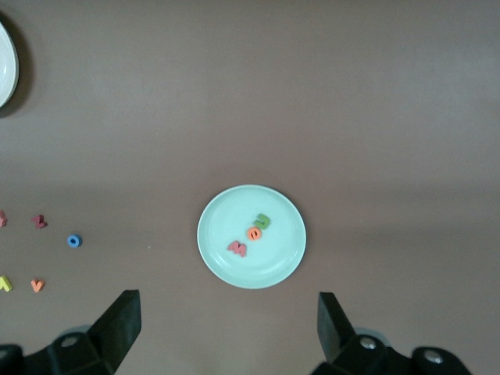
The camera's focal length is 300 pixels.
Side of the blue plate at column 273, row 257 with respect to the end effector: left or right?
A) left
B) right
B) right
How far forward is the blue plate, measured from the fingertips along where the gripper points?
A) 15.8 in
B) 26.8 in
A) 15.8 in
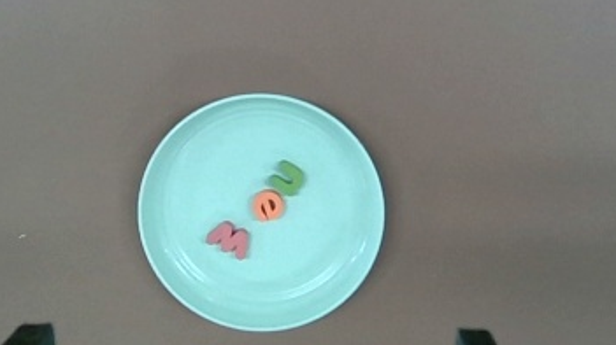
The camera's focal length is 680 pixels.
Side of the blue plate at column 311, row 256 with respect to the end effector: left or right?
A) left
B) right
B) right
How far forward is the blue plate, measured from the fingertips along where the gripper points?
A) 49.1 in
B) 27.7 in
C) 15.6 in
C) 15.6 in
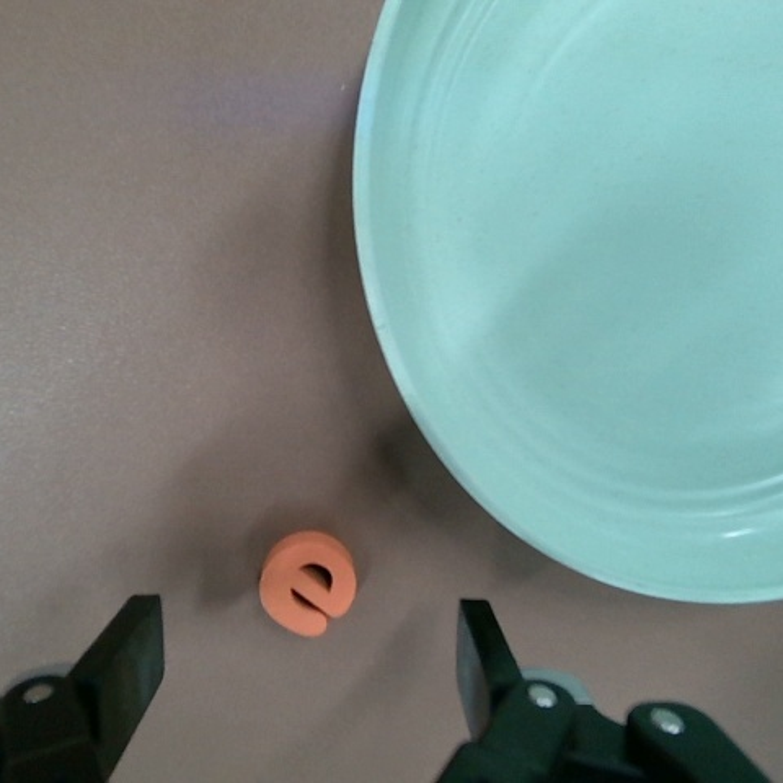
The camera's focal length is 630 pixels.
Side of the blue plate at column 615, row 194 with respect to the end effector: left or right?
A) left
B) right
B) right
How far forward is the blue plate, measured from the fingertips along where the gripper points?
0.3 in.
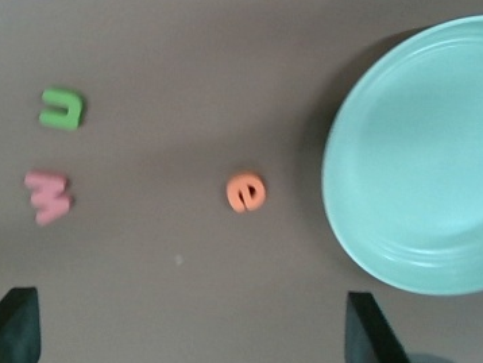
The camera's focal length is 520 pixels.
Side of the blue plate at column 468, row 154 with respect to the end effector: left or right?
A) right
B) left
A) right
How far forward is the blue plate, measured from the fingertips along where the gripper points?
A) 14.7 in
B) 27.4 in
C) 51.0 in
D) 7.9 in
D) 7.9 in
